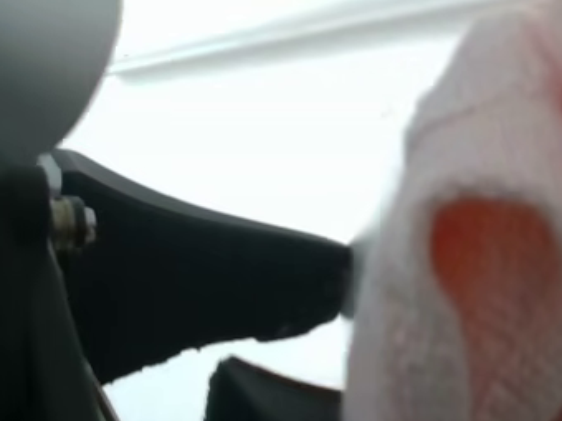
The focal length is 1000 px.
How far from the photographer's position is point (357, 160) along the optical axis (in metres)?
0.257

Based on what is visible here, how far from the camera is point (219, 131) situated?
0.318m

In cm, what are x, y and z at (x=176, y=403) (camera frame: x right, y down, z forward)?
(-3.7, 6.9, 36.3)

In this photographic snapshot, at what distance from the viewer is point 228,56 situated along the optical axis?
30.7 cm

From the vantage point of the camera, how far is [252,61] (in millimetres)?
295

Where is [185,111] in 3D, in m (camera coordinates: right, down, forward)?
(-0.030, -0.032, 0.335)

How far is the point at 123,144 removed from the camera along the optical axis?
38.1 cm

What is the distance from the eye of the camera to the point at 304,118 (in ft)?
0.904

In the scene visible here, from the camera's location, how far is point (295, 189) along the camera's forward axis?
11.16 inches

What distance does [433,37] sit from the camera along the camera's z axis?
0.738ft

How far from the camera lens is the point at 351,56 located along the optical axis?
9.96 inches

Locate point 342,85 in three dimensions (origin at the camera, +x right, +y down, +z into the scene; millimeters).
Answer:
(16, -32, 258)
